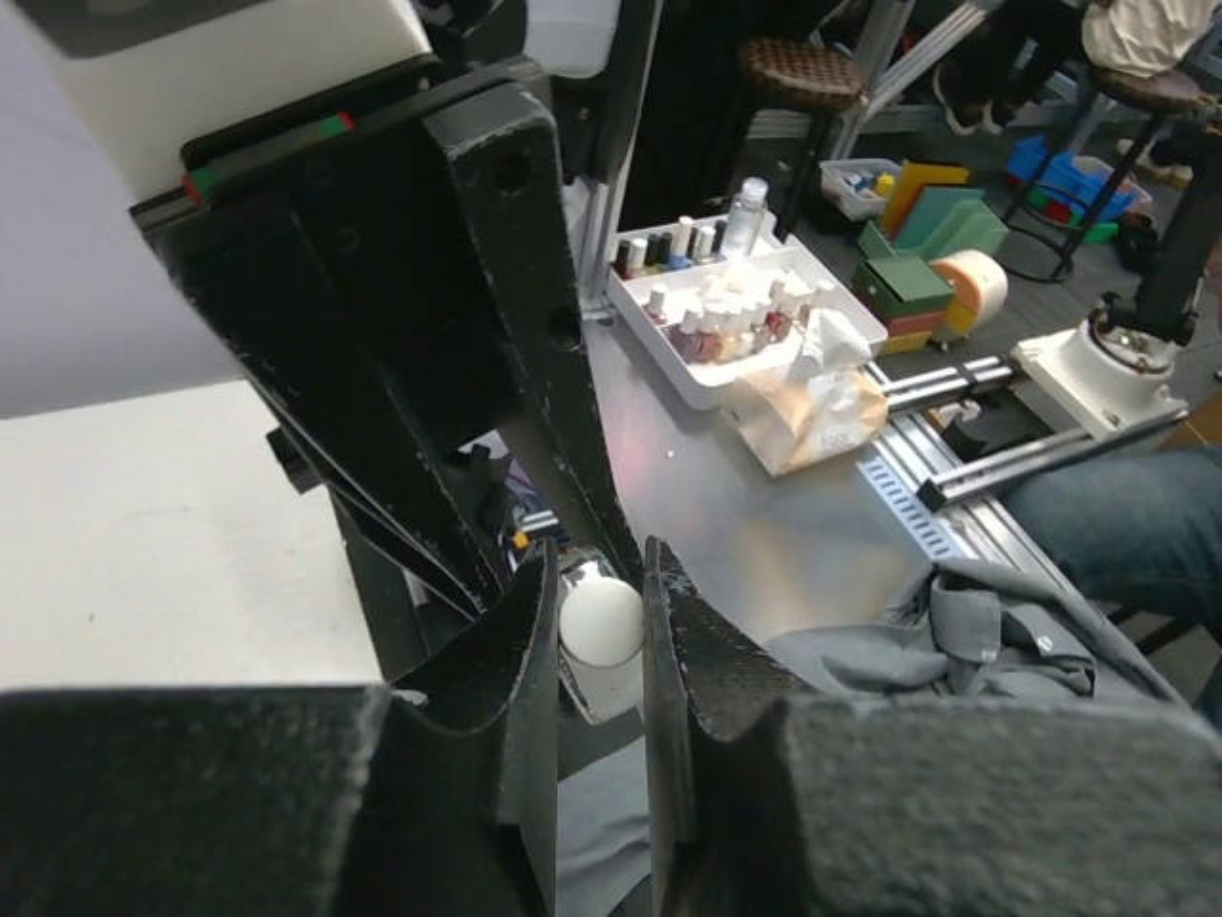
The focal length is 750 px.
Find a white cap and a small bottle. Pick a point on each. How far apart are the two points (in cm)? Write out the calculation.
White cap: at (753, 191), depth ≈ 85.9 cm
Small bottle: at (684, 335), depth ≈ 79.8 cm
Difference in the image plane ≈ 19.6 cm
Depth difference = 85.9 - 79.8 = 6.1 cm
Total distance = √(difference in the image plane² + depth difference²) = √(19.6² + 6.1²) = 20.5 cm
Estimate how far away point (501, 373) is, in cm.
18.4
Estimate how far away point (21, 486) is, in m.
0.594
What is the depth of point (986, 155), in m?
2.940
